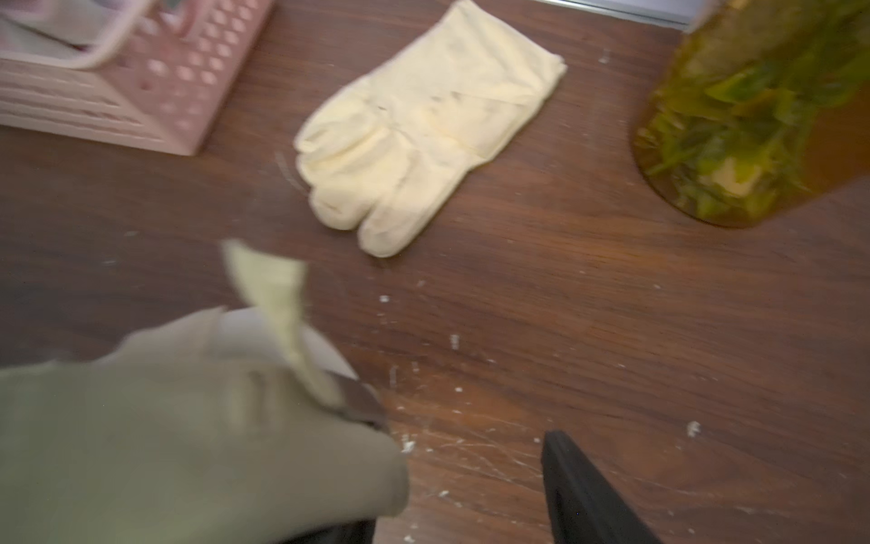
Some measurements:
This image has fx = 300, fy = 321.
Input: Is the cream glove @ <427, 118> on the right-hand or left-hand side of the pink basket @ <140, 93> in this picture?
Output: right
Input: If the gripper moves 8.9 cm forward, will its fingertips undershoot the pink basket @ <140, 93>? Answer yes or no.
Output: Yes
